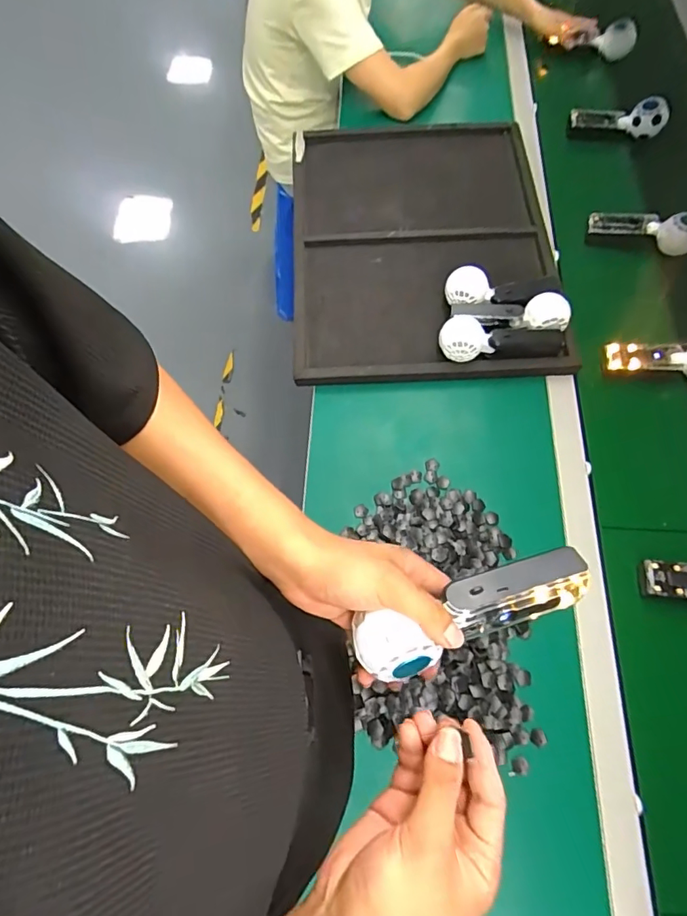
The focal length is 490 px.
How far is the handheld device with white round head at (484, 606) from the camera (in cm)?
35.1
